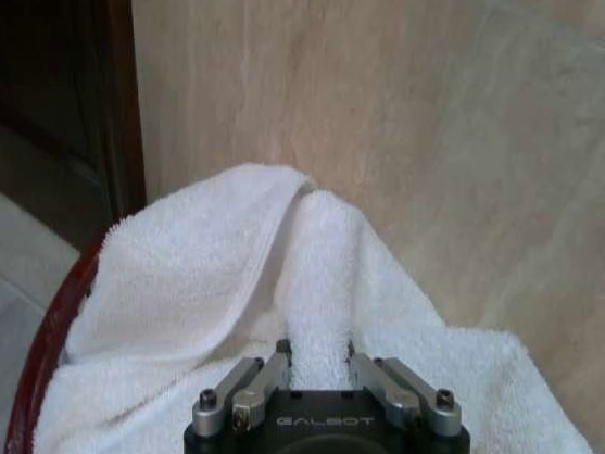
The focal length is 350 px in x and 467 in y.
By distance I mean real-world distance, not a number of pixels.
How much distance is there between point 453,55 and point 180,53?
20.7cm

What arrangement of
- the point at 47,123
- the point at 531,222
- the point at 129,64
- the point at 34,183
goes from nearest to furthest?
the point at 531,222 → the point at 129,64 → the point at 47,123 → the point at 34,183

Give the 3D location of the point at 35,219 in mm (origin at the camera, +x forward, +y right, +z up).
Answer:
(788, -614, 12)

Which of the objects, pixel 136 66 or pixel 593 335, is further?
pixel 136 66

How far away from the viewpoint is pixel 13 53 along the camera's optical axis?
0.590 m

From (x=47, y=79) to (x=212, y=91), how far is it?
45.9cm

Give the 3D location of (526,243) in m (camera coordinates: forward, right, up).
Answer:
(0.225, 0.143, -0.008)

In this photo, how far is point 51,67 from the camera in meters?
0.552

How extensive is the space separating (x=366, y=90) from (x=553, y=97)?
0.102 metres

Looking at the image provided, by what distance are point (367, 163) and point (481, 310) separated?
11.7 cm

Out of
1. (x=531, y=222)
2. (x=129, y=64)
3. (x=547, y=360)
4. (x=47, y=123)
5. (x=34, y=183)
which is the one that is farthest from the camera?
(x=34, y=183)

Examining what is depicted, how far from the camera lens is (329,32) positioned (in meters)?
0.227

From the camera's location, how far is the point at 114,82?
29.3 cm

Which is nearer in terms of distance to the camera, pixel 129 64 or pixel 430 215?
pixel 430 215

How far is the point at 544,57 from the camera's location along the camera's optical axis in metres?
0.183

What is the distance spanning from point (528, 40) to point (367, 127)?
0.313 feet

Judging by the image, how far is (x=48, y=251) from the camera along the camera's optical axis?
74.6 cm

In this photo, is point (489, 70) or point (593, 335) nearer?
point (489, 70)

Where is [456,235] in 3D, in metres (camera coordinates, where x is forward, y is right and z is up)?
(0.244, 0.107, -0.004)

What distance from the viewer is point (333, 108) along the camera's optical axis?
247 mm

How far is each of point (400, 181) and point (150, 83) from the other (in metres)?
0.227

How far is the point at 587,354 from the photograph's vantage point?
23.6cm

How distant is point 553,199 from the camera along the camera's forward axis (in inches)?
8.19
